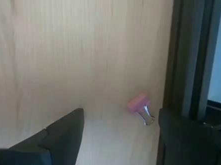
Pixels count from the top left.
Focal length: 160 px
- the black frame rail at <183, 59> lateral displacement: right by 0.04 m
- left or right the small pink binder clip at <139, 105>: right
